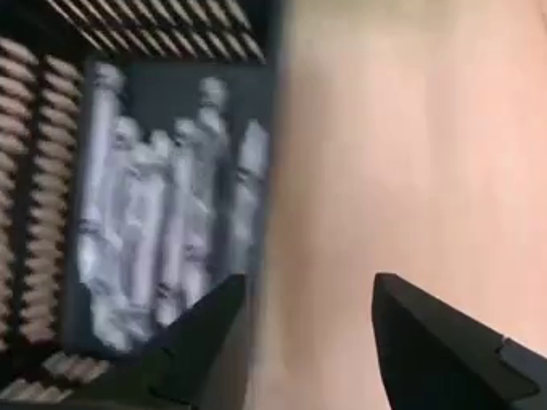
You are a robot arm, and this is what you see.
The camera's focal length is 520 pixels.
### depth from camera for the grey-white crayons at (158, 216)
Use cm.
21.0 centimeters

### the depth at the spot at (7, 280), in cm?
19.2 centimeters

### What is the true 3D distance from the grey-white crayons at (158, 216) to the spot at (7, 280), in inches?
2.4 inches

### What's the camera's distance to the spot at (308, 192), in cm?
20.5 centimeters

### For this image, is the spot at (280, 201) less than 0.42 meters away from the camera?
yes

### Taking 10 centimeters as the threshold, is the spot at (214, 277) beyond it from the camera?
yes

